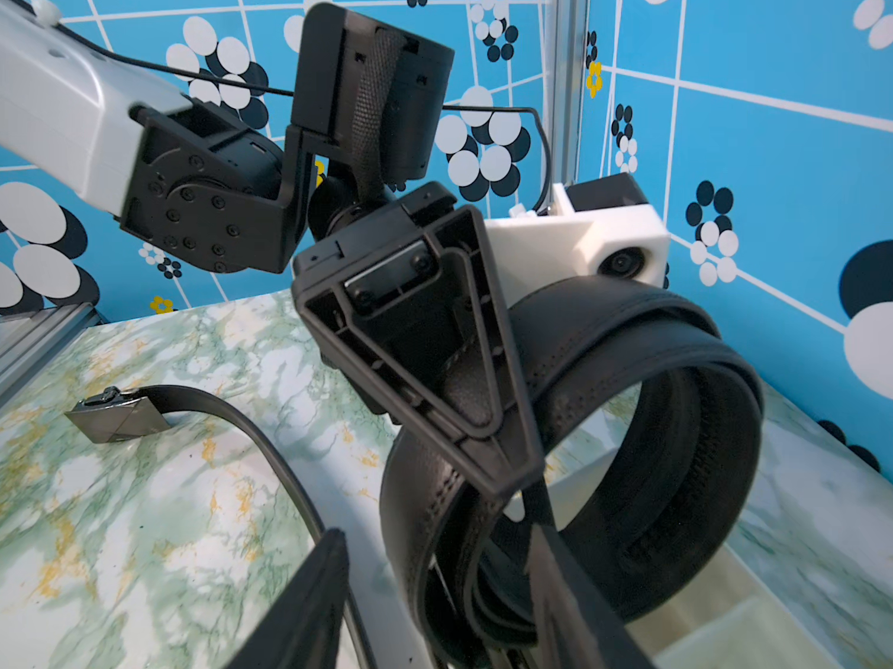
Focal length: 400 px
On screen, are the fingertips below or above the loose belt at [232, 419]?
Below.
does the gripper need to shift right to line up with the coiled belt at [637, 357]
Yes.
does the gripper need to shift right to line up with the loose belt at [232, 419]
No.
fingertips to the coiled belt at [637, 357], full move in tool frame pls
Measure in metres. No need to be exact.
0.05 metres to the right / 0.04 metres up / 0.03 metres forward.
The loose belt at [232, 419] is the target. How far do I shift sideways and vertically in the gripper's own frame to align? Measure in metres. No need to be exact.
0.17 metres to the left / 0.13 metres down.
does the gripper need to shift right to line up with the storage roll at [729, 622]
Yes.
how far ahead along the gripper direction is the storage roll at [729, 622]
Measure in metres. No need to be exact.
About 0.03 metres.
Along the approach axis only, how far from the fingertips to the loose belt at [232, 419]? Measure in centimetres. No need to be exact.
About 20 centimetres.
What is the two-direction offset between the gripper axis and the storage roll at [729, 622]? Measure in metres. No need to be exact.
0.11 metres to the right / 0.08 metres down.
